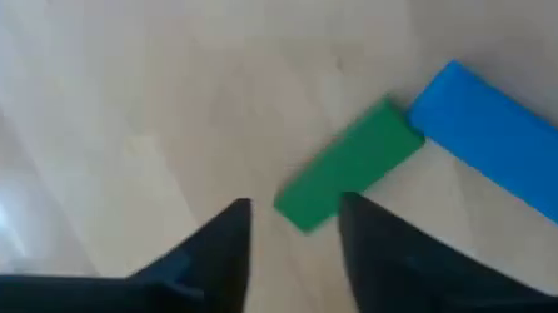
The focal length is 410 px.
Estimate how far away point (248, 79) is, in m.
0.196
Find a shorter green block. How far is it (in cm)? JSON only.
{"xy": [352, 162], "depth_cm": 18.7}
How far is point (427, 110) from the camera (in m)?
0.168
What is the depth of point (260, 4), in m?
0.180
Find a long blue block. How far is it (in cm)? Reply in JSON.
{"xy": [527, 150], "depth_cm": 16.2}
